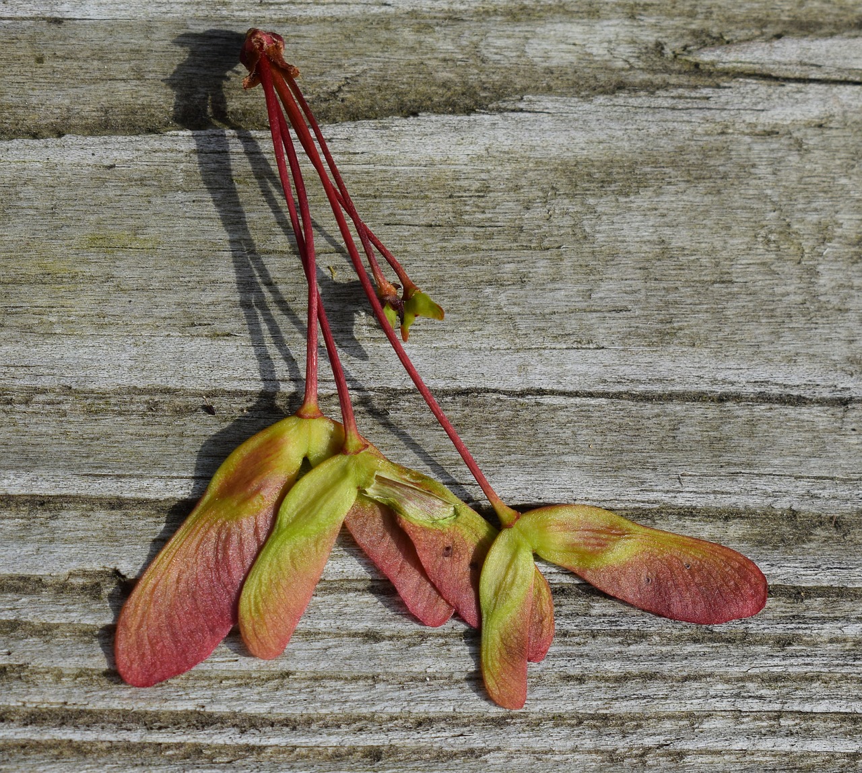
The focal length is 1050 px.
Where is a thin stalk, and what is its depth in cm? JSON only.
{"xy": [373, 298], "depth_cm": 8.0}
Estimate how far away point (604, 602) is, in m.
0.082
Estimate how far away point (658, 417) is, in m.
0.086
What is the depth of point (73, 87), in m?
0.088
